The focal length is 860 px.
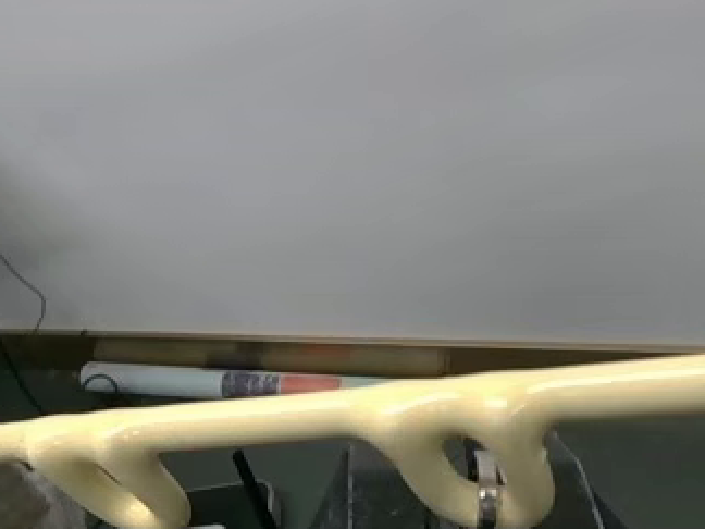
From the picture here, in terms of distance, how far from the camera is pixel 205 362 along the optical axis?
1260 mm

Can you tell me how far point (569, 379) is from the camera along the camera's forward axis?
0.065 meters

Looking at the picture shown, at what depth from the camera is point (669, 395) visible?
6.2 centimetres

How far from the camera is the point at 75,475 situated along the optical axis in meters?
0.081

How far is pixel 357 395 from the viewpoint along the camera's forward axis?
0.238 ft
